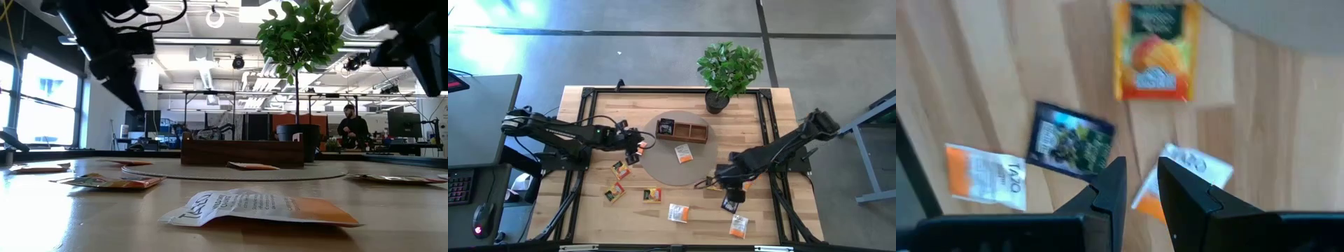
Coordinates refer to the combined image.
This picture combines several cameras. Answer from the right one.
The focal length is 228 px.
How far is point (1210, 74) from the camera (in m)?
0.18
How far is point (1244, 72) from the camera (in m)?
0.18
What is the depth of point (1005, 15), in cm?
18.5
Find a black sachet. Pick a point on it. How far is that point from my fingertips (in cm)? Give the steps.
Where the fingertips would meet: pixel (1147, 164), depth: about 10.9 cm
Black sachet: pixel (1070, 143), depth: about 21.0 cm
Forward = object depth - fingertip depth = 21.0 - 10.9 = 10.1 cm
Right of the fingertips: about -6.1 cm
Down from the fingertips: about -0.3 cm
Straight-line distance = sqrt(forward^2 + right^2 + down^2) = sqrt(10.1^2 + (-6.1)^2 + (-0.3)^2) = 11.8 cm
